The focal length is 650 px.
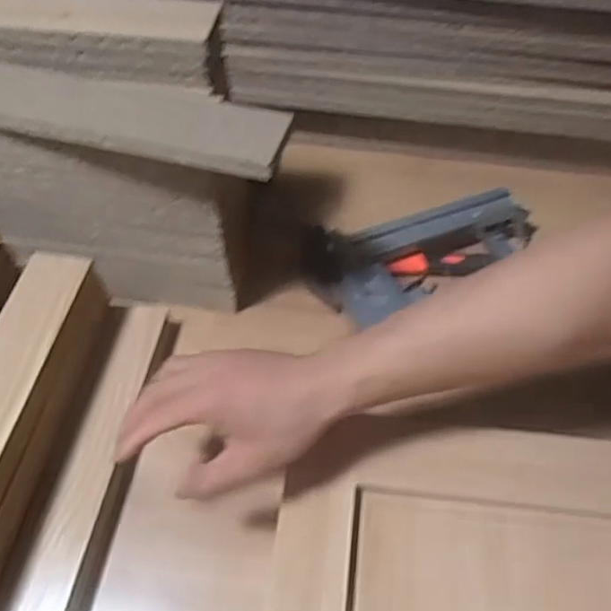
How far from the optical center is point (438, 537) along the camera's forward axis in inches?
19.55

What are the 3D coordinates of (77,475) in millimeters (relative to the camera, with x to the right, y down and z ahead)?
(-202, 149, 602)

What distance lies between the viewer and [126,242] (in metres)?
0.591

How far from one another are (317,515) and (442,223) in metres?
0.321

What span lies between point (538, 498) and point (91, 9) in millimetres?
507

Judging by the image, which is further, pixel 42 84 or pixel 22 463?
pixel 22 463

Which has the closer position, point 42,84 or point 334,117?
point 42,84

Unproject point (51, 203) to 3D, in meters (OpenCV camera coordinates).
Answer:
(-0.221, -0.090, 0.566)

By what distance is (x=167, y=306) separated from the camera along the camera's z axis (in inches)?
25.69

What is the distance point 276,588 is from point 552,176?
54.5 cm

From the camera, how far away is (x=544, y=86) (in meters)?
0.646

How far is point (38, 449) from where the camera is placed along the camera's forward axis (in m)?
0.578

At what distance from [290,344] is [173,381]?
20.5cm

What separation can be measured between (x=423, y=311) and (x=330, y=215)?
13.32 inches

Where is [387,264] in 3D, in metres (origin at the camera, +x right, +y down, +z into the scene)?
(0.084, -0.043, 0.668)

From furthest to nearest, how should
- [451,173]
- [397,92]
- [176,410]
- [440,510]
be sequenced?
[451,173], [397,92], [440,510], [176,410]

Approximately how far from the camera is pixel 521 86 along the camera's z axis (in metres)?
0.650

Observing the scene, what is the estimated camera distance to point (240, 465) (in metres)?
0.446

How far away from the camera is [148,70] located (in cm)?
50.0

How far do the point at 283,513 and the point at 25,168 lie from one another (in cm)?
34.1

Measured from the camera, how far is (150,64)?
0.495 metres

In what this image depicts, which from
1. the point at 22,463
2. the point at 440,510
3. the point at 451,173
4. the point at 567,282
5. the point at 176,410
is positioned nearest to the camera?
the point at 567,282

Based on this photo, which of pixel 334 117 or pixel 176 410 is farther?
pixel 334 117
